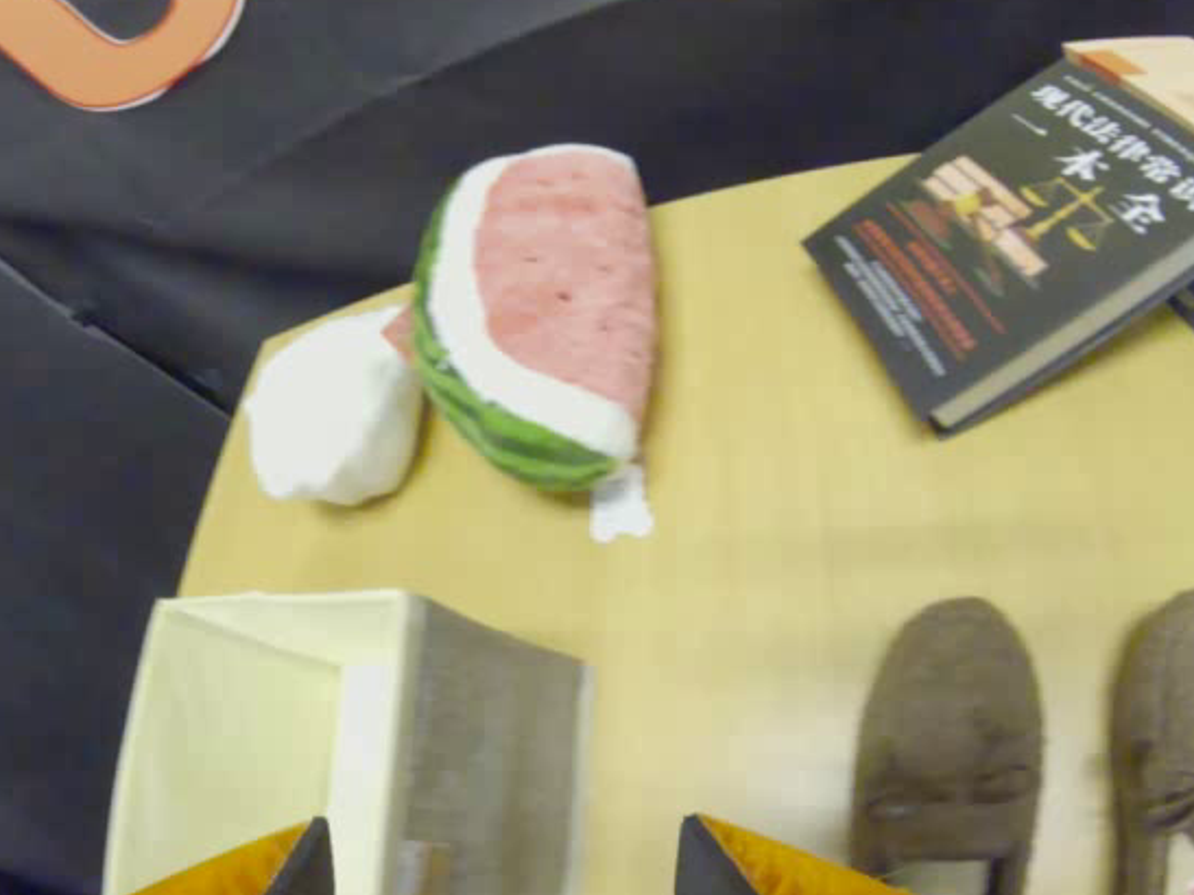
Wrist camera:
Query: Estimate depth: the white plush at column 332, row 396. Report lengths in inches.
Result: 18.9 in from the camera.
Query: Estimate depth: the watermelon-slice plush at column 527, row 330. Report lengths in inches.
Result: 15.1 in from the camera.
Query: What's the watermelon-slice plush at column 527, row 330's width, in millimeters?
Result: 149 mm or so.
